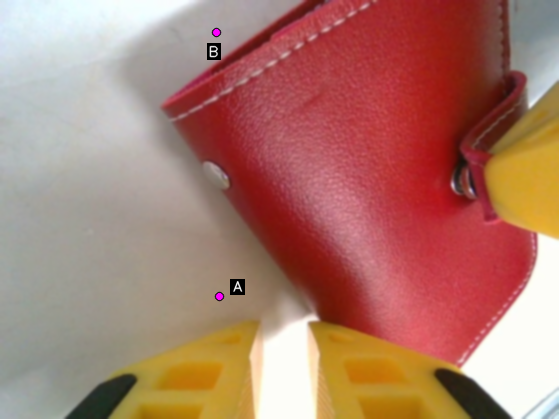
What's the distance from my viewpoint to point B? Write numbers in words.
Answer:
seven centimetres
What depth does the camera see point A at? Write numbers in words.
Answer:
nine centimetres
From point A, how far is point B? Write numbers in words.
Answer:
six centimetres
